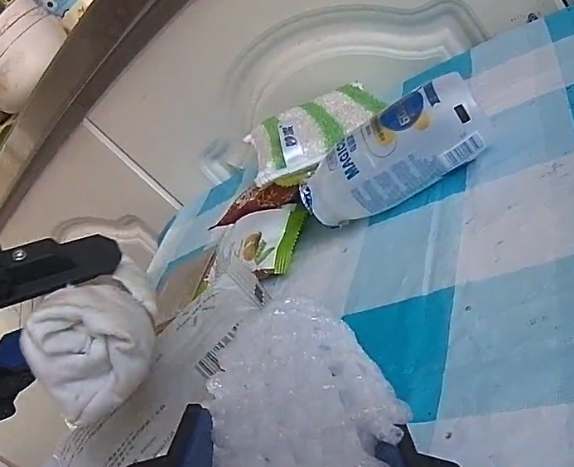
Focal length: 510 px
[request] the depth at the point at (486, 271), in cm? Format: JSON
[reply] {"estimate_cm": 17.8}
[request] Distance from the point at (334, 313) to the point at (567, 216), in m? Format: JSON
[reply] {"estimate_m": 0.109}
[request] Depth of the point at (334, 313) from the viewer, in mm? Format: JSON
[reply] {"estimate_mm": 225}
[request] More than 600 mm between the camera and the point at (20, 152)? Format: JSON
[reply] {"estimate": false}
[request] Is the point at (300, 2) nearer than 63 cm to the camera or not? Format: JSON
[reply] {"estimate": true}
